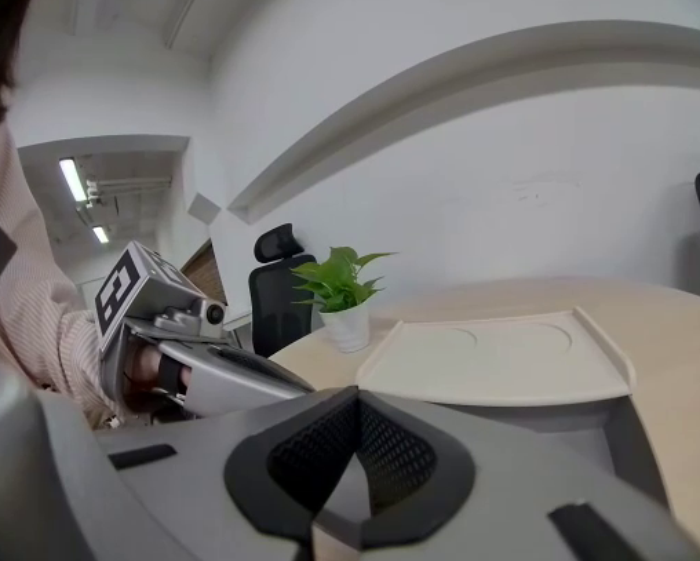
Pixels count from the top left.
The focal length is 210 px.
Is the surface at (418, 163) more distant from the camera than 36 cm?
yes
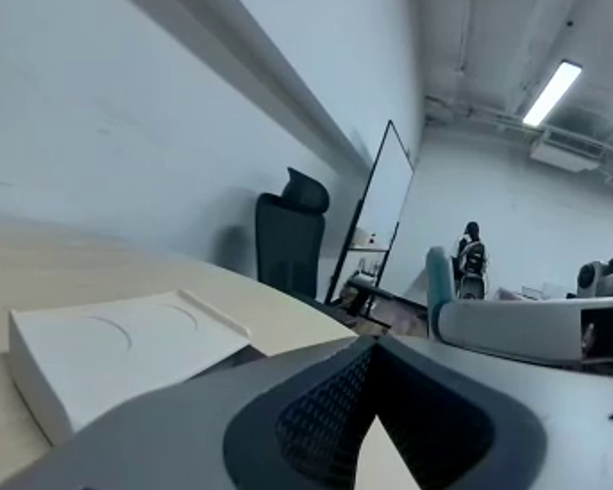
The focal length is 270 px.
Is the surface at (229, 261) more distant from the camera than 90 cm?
yes
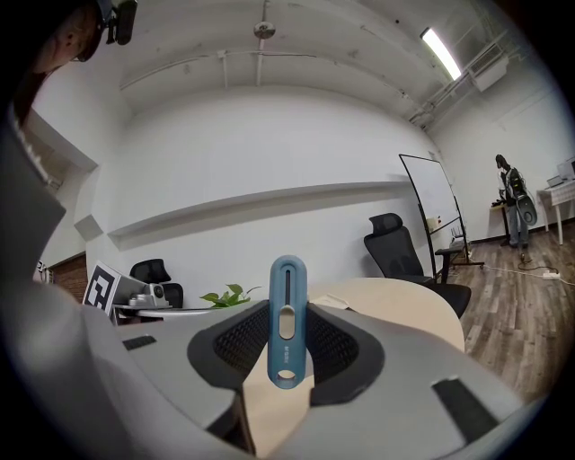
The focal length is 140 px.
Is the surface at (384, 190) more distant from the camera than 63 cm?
yes
